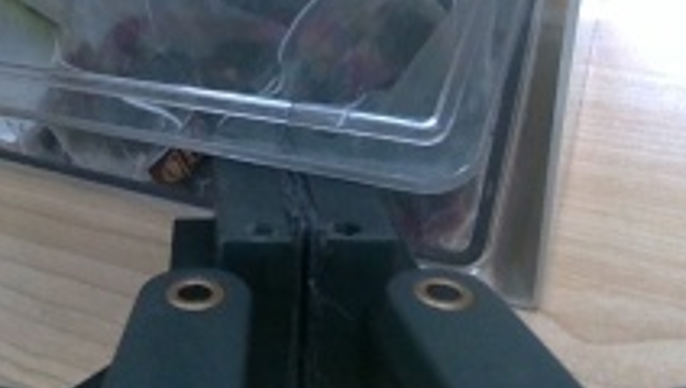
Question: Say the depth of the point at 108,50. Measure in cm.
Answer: The camera is 15.3 cm from the point at 108,50.

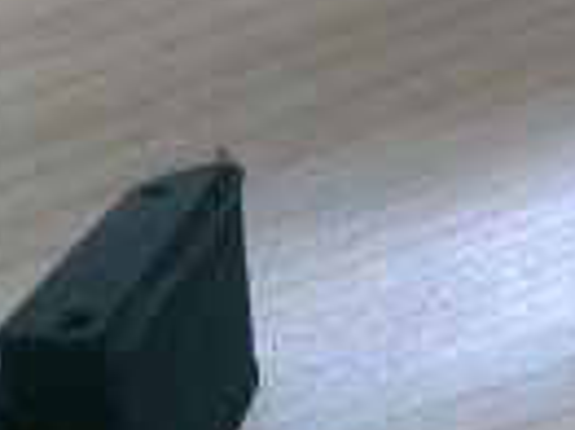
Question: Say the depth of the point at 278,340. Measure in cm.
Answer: The camera is 13.0 cm from the point at 278,340.

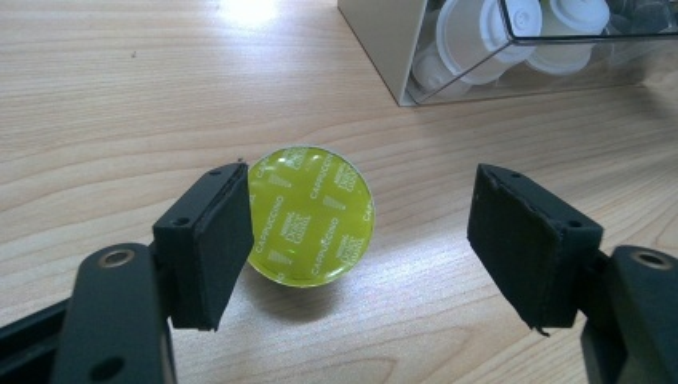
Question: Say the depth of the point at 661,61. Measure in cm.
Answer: The camera is 25.6 cm from the point at 661,61.

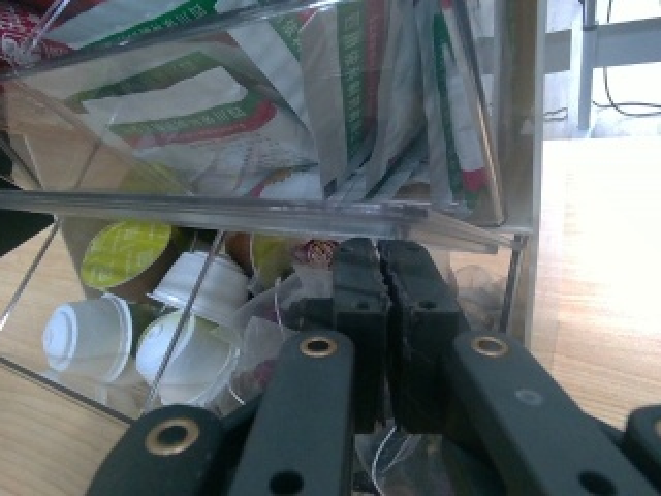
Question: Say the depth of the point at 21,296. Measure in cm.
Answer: The camera is 25.4 cm from the point at 21,296.

